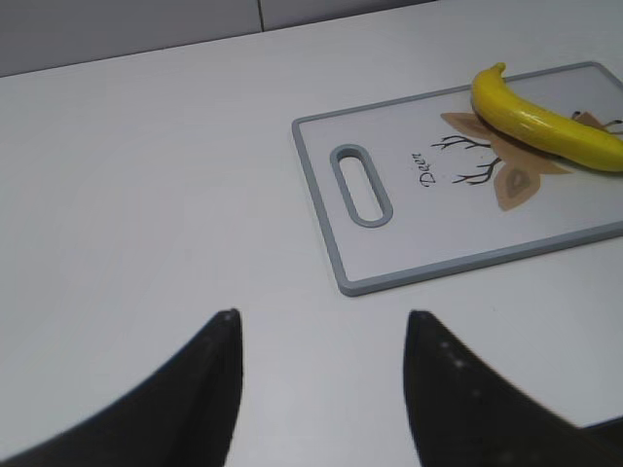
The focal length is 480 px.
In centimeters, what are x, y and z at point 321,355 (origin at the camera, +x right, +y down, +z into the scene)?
(0.5, 10.1, 35.4)

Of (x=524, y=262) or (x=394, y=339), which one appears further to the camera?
(x=524, y=262)

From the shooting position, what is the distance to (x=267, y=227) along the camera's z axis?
0.43 metres

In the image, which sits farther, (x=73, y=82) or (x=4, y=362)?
(x=73, y=82)

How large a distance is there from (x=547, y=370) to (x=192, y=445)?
32.4 centimetres

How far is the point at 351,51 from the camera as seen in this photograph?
0.61 meters

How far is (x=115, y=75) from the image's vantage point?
1.993 ft

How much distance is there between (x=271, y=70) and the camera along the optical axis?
1.946ft

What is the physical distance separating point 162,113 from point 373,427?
1.341ft

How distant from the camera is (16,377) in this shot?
1.178ft

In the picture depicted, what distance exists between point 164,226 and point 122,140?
14.3cm

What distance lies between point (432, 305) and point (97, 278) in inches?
11.03

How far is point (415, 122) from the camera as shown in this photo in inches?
19.85

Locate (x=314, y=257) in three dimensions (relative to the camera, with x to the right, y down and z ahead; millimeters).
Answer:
(0, 33, 411)

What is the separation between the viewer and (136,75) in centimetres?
60.4

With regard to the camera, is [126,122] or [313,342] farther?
[126,122]

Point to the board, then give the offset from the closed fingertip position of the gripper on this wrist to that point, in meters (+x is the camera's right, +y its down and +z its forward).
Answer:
(321,195), offset (0.005, -0.055, 0.326)

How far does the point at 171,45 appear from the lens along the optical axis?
0.64 m
